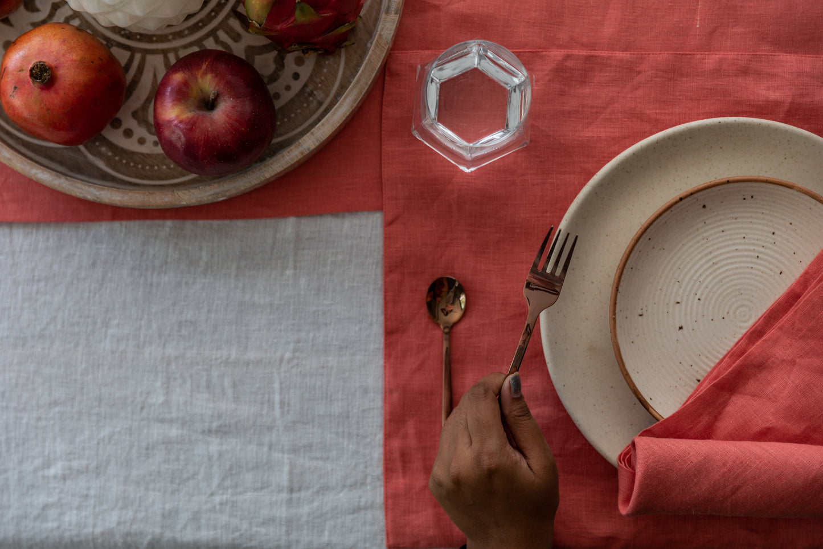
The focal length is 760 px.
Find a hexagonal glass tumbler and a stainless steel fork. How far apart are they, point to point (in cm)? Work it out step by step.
Hexagonal glass tumbler: pixel (473, 103), depth ≈ 53.2 cm
Stainless steel fork: pixel (542, 289), depth ≈ 50.2 cm
Gap in the image plane ≈ 13.7 cm
Depth gap = 53.2 - 50.2 = 3.0 cm
Distance = √(gap in the image plane² + depth gap²) = √(13.7² + 3.0²) = 14.0 cm
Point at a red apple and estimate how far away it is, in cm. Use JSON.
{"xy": [213, 114], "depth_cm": 49.5}
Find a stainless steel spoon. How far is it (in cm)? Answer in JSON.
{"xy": [445, 316], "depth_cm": 54.2}
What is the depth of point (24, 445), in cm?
56.7
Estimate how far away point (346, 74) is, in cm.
53.3
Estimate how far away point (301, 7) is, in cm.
46.1
